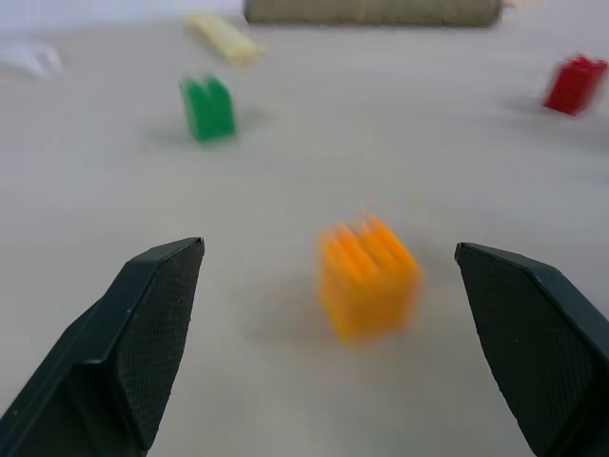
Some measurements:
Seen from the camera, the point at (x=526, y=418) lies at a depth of 7.0 cm.
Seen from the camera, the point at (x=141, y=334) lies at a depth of 6.4 cm.
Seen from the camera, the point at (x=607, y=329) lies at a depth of 6.1 cm.
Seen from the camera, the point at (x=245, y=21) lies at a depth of 59.6 cm.
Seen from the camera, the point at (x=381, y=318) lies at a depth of 16.2 cm.
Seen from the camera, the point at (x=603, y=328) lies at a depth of 6.1 cm.
